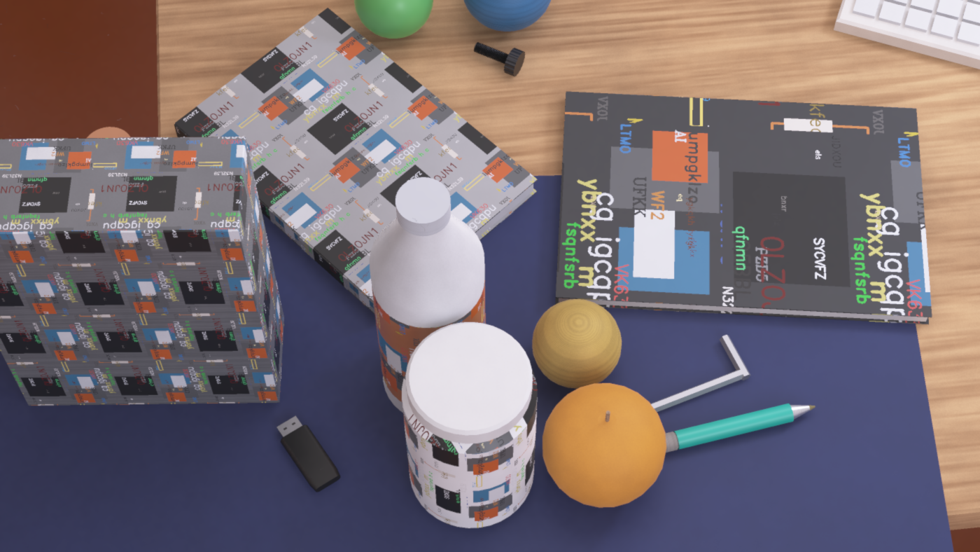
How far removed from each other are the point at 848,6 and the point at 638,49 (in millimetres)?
156

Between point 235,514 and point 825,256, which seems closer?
point 235,514

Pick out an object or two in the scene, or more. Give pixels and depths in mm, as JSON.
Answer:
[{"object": "hex key", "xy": [711, 384], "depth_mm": 1126}, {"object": "bottle", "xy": [423, 277], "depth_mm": 982}]

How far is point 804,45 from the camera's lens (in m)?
1.27

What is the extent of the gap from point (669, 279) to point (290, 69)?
310mm

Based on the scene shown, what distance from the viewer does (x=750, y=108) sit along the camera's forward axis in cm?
123.0

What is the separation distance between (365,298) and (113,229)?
0.791 ft

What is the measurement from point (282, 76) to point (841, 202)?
1.304 ft

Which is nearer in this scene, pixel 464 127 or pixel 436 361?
pixel 436 361

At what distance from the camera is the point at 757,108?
1230 mm

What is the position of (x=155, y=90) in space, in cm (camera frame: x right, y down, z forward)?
(-41.0, -22.6, 215.0)

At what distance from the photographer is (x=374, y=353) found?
114.5 centimetres

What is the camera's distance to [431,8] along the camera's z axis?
1.26 m

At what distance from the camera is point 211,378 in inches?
43.15

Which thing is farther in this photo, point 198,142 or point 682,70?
point 682,70

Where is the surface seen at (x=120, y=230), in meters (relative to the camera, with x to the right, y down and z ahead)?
(-0.199, -0.025, 0.947)

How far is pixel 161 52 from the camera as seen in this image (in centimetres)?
127.0

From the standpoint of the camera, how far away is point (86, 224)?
0.95m
